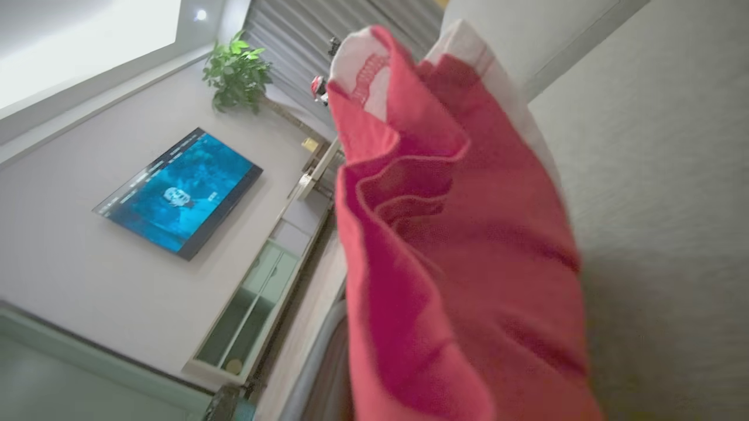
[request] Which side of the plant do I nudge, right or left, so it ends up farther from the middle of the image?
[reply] Right.
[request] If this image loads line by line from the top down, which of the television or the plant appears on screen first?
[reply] The plant.
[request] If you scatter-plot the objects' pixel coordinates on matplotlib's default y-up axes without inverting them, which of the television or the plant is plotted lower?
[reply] The plant.
